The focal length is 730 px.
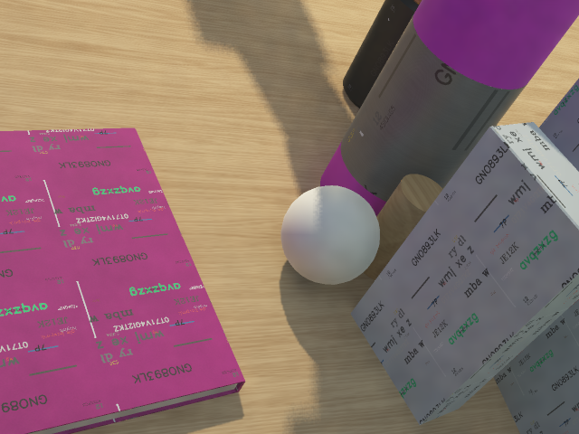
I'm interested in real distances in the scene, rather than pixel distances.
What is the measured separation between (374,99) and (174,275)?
185 millimetres

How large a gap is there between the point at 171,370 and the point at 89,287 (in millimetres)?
68

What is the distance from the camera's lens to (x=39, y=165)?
0.47m

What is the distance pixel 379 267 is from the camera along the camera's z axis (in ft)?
1.71

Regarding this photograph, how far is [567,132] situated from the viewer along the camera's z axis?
460mm

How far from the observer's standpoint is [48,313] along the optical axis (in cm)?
40.0

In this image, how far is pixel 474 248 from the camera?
0.40m

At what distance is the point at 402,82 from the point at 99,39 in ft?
0.86

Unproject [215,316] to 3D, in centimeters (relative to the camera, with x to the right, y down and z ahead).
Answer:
(-4.4, 6.0, 44.0)

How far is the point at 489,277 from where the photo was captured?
39.7cm

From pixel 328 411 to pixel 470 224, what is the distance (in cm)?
14.1

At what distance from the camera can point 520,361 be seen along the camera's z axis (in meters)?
0.49

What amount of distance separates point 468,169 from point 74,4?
1.265 feet

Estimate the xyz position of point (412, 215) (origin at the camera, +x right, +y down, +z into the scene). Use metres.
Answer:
(0.081, -0.001, 0.486)

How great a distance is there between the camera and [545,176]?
14.51 inches

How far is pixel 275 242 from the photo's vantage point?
1.703ft

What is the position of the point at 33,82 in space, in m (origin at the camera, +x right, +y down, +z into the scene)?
(-0.187, -0.098, 0.536)
